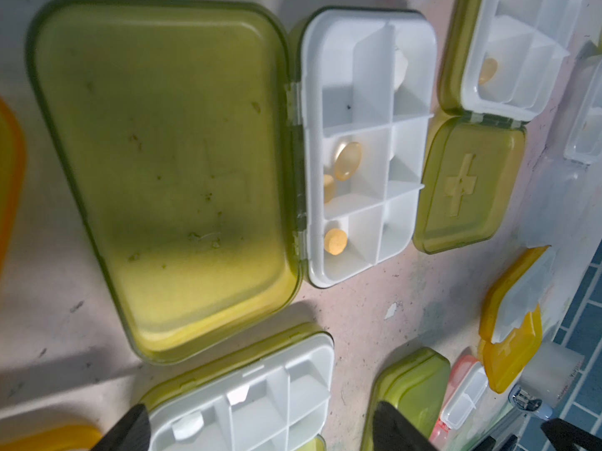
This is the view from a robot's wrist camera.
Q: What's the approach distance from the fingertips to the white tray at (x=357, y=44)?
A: Roughly 2.1 inches ahead of the tips.
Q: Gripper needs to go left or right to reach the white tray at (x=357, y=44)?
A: Right.
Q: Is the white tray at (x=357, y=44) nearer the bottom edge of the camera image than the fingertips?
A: No.
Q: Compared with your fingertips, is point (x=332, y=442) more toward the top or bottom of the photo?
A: Point (x=332, y=442) is closer to the bottom edge than the fingertips.
